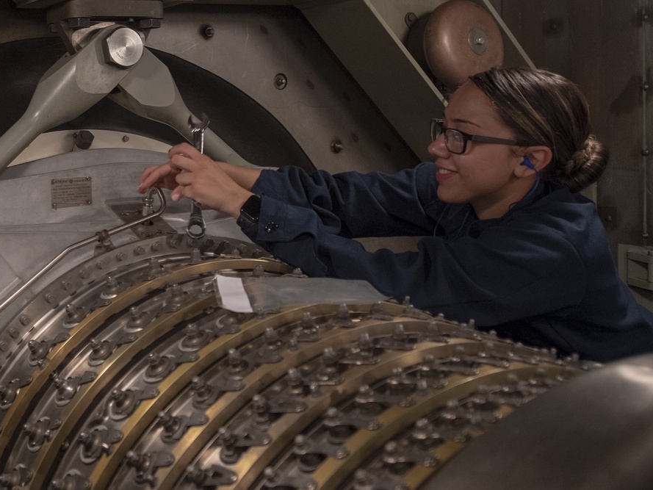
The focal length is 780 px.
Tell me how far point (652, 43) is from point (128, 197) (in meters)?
1.19

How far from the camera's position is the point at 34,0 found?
129 cm

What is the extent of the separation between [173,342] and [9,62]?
760 millimetres

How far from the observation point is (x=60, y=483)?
0.84 metres

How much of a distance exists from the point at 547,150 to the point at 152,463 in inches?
32.6

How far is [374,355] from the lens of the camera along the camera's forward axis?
0.81 m

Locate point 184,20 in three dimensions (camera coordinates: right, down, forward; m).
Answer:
(-0.29, -0.46, 1.60)

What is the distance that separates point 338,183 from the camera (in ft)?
4.88

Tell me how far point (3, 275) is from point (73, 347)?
0.21m

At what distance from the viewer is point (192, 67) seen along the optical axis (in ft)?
5.33

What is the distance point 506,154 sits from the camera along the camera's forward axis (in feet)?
4.22

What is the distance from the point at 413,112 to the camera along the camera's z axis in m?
1.74

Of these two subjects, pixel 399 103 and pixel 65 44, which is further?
pixel 399 103

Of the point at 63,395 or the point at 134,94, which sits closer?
the point at 63,395

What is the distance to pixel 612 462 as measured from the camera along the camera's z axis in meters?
0.53

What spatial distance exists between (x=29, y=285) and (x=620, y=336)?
94 cm

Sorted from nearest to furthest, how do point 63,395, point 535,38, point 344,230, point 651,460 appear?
point 651,460 → point 63,395 → point 344,230 → point 535,38

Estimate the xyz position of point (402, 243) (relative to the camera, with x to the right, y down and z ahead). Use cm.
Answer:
(19, 0, 198)

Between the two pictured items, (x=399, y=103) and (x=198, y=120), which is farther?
(x=399, y=103)

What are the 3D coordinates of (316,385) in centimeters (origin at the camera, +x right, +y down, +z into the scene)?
(-1, 14, 76)

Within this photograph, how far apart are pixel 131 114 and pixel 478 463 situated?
1.19 metres

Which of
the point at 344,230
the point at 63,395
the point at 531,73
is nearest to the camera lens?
the point at 63,395

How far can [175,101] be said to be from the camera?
141 centimetres
